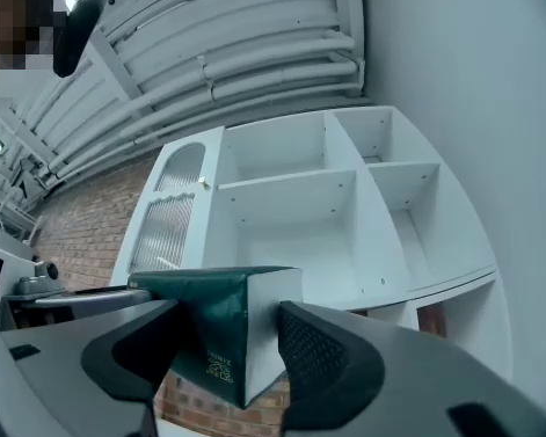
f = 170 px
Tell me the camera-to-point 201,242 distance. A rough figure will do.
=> 40 centimetres
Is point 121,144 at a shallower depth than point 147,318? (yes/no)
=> no
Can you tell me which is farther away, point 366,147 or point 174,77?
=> point 174,77
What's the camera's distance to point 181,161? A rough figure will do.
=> 62 centimetres
